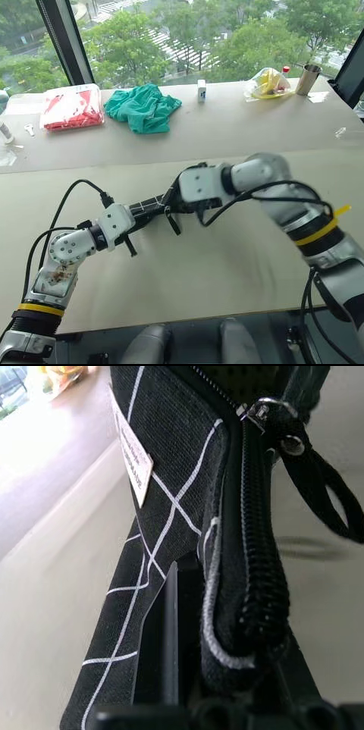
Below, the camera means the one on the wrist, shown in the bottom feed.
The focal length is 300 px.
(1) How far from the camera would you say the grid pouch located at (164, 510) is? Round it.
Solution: ~11 cm
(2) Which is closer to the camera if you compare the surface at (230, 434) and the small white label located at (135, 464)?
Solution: the surface at (230, 434)
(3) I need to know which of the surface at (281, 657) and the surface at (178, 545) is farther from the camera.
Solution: the surface at (178, 545)
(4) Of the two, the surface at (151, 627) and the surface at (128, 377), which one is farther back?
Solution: the surface at (128, 377)
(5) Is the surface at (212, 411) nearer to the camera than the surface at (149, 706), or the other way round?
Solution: the surface at (149, 706)
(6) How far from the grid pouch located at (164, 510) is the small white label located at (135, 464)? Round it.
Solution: ~3 cm
